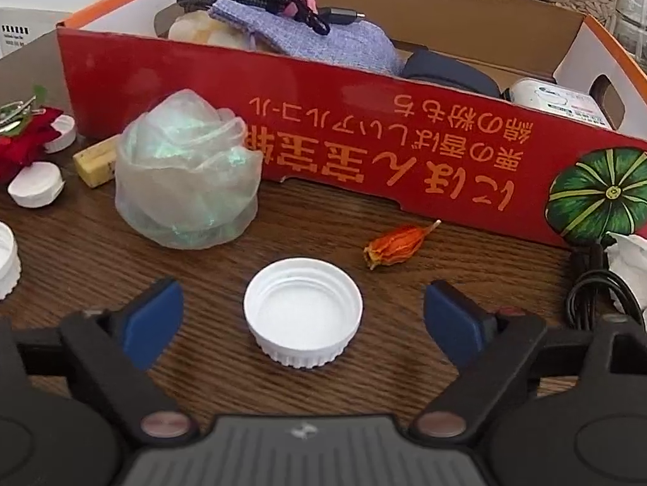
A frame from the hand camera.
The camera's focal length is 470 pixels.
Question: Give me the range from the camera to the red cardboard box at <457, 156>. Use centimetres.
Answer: Roughly 19.6 centimetres.

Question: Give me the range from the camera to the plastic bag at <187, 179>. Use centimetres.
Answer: Roughly 17.2 centimetres.

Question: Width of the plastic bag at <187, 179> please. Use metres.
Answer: Close to 0.060 metres.

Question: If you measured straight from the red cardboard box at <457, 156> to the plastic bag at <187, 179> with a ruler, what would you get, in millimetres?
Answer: I get 113 millimetres.

